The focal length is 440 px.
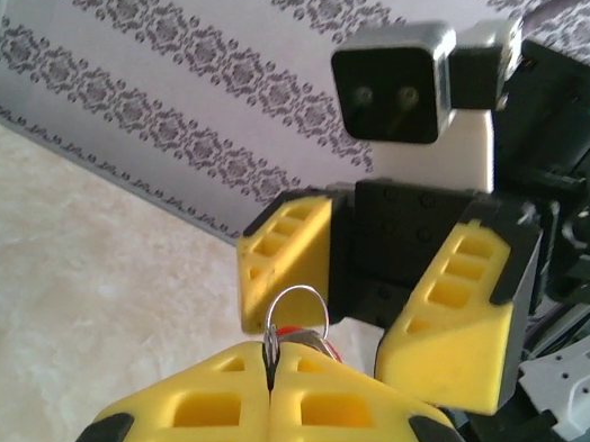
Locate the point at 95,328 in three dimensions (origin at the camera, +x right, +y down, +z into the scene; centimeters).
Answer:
(-19.0, 10.3, 41.2)

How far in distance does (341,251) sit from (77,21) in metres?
0.583

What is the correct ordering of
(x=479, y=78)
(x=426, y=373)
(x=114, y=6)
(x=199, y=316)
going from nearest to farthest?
1. (x=426, y=373)
2. (x=479, y=78)
3. (x=199, y=316)
4. (x=114, y=6)

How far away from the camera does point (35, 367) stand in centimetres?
35.4

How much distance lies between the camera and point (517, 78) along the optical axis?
0.222 m

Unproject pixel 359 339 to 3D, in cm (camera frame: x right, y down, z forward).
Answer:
(9.0, 16.6, 63.4)

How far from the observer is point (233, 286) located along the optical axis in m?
0.574

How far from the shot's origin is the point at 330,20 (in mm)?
577

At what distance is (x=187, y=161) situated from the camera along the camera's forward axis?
681 millimetres

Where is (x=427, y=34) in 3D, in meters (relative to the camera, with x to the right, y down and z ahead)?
(0.046, -0.066, 0.156)

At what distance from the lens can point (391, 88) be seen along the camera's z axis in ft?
0.548

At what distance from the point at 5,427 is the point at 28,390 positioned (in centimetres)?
3.2

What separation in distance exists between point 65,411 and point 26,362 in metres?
0.053

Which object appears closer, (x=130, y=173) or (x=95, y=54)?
(x=95, y=54)

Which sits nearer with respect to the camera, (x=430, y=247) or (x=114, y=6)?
(x=430, y=247)

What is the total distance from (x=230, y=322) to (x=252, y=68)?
13.58 inches

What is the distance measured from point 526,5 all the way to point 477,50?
0.509m

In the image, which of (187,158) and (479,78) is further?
(187,158)

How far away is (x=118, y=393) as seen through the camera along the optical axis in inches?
14.89

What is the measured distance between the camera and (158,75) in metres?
0.620

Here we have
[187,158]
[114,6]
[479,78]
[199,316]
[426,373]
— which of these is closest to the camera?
[426,373]

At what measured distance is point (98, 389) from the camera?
0.369 meters

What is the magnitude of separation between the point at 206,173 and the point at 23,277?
0.331 meters
